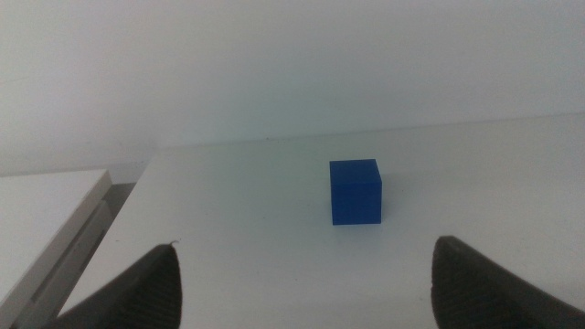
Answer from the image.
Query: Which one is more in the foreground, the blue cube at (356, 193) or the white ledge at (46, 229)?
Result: blue cube
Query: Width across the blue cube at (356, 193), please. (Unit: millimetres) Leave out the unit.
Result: 49
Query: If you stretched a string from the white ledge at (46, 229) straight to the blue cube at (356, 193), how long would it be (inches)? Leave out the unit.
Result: 13.9
